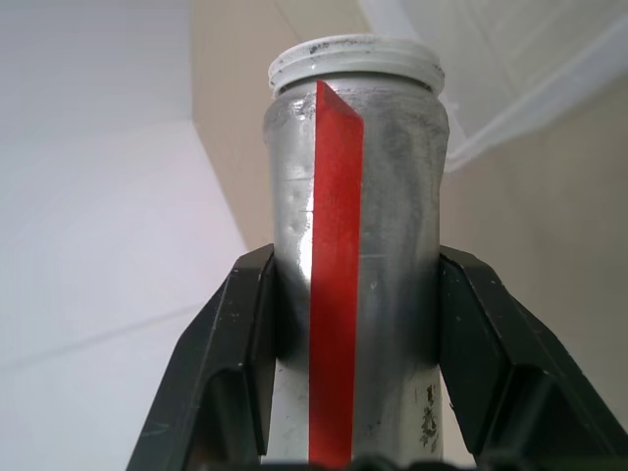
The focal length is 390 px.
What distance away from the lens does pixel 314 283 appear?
7.3 centimetres

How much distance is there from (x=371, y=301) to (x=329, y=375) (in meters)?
0.017

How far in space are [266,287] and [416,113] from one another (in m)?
0.045

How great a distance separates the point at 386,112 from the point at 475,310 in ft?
0.132

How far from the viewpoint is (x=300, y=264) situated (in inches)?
2.95

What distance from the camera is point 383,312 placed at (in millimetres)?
74

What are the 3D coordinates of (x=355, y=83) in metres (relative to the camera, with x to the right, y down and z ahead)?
(0.007, -0.029, 0.073)

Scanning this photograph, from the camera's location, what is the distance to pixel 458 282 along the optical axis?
7.6 cm

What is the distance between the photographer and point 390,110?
0.073 m

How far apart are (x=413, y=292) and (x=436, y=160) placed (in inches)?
1.10

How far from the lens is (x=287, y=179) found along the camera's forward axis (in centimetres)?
7.8

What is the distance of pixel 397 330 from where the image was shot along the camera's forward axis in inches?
2.95

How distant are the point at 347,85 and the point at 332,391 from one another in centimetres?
5.9

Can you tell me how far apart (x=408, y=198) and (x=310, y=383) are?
0.041 metres

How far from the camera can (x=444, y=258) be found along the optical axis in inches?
3.33

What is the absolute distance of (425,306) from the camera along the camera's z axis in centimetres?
7.9

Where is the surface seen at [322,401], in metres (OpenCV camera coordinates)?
(0.000, 0.033, 0.075)

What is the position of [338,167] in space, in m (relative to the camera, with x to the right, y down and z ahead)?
(0.003, -0.013, 0.072)
